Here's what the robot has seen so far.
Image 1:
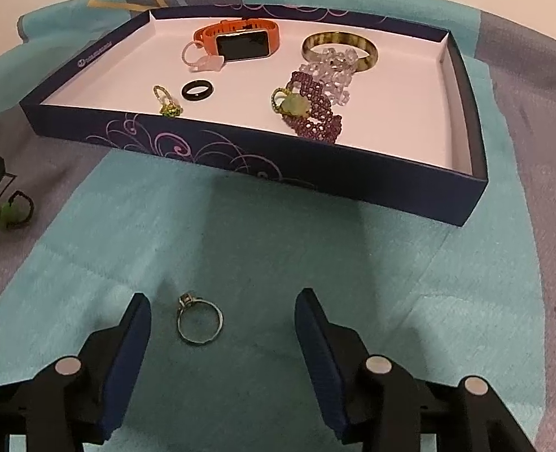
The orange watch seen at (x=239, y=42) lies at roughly 0.242 m from the camera.
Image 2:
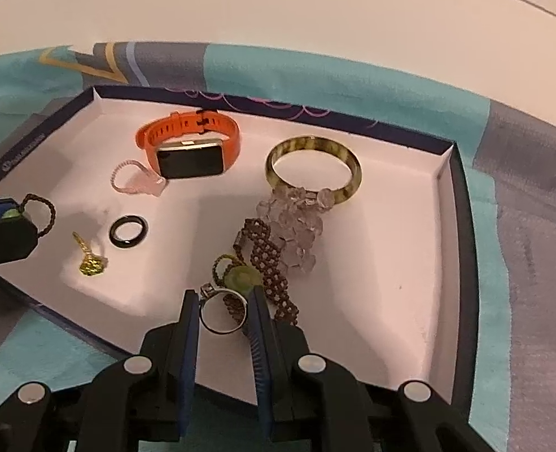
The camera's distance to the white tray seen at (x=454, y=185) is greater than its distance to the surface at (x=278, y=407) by 0.123 m.
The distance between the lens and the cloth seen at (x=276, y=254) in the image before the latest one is 0.148 m.
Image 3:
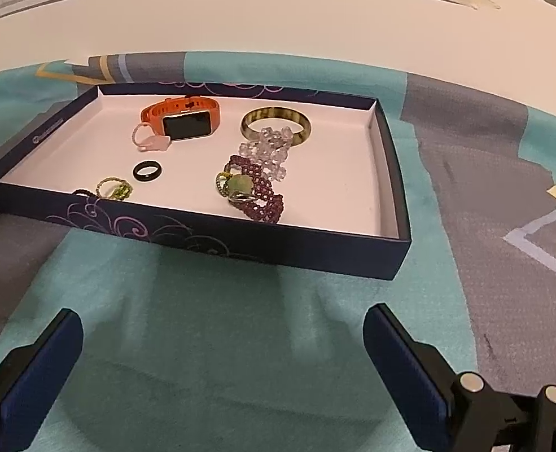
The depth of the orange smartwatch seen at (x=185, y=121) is 0.276 m.
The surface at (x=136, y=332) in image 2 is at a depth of 0.146 m.
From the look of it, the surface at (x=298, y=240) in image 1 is 0.152 m from the camera.
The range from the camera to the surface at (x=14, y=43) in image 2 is 0.338 m.
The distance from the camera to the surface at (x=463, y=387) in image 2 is 0.110 m.
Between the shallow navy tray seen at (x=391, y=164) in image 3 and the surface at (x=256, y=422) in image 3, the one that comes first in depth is the surface at (x=256, y=422) in image 3.
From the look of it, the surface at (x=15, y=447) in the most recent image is 0.049 m from the camera.
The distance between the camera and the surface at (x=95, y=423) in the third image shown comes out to 0.118 m.
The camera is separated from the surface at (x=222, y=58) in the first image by 0.241 m.
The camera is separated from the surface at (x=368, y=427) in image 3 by 0.128 m.
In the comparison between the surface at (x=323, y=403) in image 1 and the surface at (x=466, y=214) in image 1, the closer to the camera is the surface at (x=323, y=403) in image 1.
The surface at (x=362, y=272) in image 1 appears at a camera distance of 0.142 m.
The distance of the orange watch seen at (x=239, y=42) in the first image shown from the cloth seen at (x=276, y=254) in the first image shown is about 0.183 m.
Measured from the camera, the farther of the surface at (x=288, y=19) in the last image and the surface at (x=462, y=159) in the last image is the surface at (x=288, y=19) in the last image.
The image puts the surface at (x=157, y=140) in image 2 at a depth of 0.233 m.
